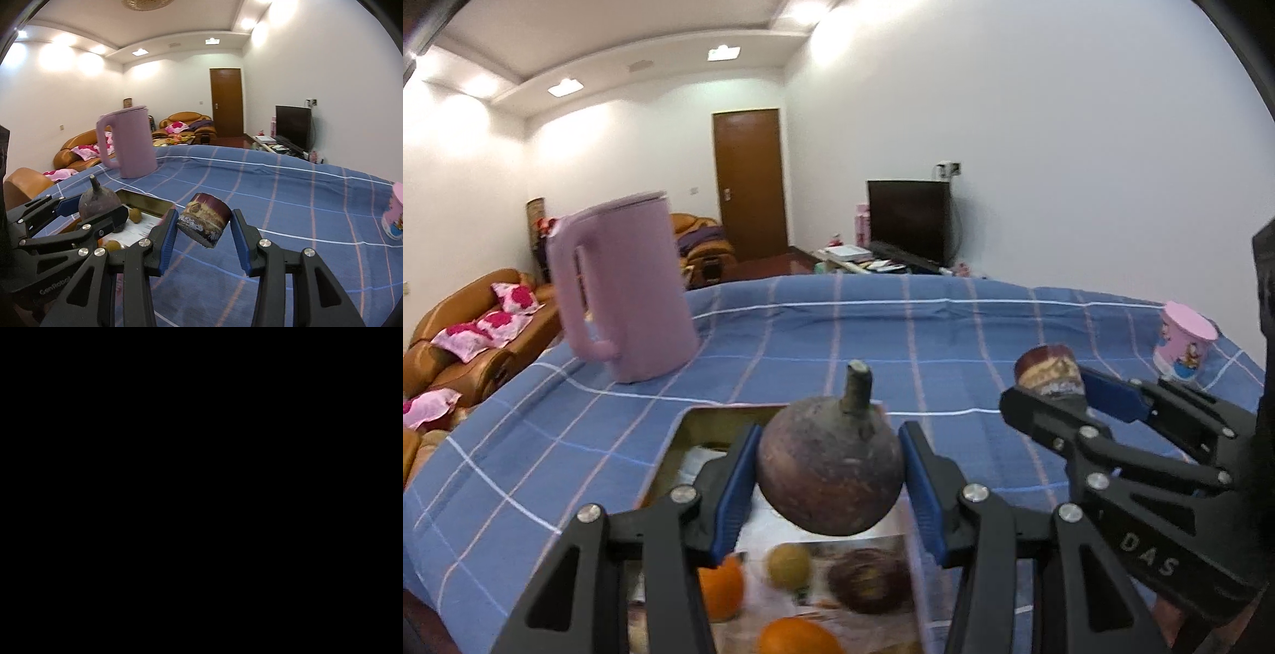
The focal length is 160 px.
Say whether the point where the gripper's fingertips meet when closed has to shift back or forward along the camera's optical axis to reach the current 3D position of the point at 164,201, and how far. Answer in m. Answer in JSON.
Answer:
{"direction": "forward", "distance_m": 0.114}

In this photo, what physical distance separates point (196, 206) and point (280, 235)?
17.8 cm

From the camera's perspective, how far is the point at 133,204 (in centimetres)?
29.2

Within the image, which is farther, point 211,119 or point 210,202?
point 211,119

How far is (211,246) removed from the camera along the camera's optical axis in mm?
101

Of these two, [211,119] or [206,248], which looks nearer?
[206,248]

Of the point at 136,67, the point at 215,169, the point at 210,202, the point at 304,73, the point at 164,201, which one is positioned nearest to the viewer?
the point at 210,202

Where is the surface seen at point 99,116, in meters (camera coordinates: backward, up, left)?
(-2.832, 1.328, 2.423)

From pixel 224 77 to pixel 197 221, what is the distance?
457.7 cm

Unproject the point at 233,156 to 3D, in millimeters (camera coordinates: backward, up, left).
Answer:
(-400, 44, -79)

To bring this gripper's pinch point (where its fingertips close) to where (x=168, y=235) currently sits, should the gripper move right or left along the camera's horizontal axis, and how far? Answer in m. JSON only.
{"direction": "left", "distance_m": 0.022}

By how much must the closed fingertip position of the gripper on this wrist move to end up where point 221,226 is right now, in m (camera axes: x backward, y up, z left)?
(0.027, 0.000, -0.011)

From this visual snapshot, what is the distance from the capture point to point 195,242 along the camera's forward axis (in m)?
0.214

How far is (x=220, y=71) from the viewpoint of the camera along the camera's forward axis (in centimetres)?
365.0

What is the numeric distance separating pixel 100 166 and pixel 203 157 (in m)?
0.386

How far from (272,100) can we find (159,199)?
2653 mm

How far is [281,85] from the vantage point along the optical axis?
1796 millimetres

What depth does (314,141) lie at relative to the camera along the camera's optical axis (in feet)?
4.244

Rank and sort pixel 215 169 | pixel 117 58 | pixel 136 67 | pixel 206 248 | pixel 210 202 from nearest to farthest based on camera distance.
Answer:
pixel 210 202, pixel 206 248, pixel 215 169, pixel 117 58, pixel 136 67

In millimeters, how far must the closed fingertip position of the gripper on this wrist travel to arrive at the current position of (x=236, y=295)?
108

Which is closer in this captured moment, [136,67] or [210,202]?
[210,202]

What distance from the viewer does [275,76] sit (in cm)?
191.1

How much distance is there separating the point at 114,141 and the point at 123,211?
0.356 m

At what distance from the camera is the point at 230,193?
1.096ft

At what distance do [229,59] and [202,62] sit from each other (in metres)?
0.787

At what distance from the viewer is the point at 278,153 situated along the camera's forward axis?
1.565 m

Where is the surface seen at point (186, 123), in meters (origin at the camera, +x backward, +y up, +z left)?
(-3.808, 1.284, 0.436)
